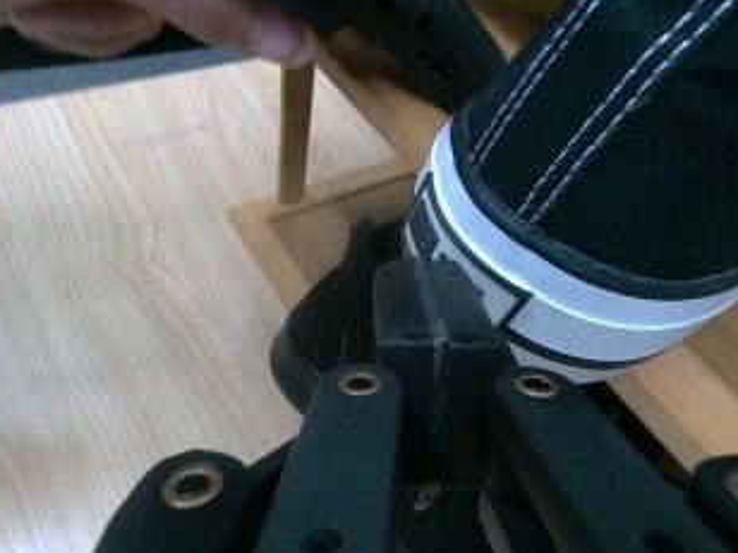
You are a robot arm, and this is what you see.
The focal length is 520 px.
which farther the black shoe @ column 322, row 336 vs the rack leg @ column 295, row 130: The rack leg
